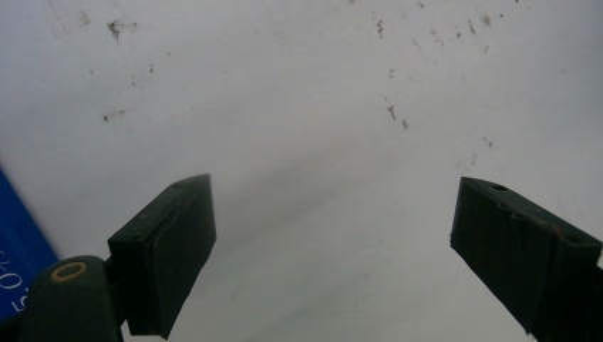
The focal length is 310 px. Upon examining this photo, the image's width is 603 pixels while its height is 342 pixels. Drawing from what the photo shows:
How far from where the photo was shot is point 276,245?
162 millimetres

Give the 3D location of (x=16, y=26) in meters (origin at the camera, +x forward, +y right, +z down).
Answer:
(0.142, -0.132, -0.067)

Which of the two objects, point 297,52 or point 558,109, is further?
point 558,109

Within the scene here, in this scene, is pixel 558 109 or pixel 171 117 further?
pixel 558 109

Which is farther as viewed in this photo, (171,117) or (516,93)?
(516,93)

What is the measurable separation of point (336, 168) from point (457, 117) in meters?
0.075

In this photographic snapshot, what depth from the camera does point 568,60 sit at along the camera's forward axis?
0.181 meters

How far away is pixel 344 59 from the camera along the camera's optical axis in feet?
0.534

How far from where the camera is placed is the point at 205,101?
15.4cm

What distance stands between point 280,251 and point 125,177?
8.6 centimetres

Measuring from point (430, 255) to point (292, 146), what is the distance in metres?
0.099

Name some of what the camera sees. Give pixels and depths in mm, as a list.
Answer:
- blue box (20, 250): 126 mm

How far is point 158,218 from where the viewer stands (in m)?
0.070

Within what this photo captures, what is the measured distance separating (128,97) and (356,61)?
11.6 centimetres

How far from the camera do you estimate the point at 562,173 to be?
7.22 inches

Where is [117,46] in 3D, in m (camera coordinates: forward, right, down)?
(0.148, -0.089, -0.060)

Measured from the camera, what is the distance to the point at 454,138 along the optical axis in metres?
0.173

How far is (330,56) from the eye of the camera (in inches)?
6.37
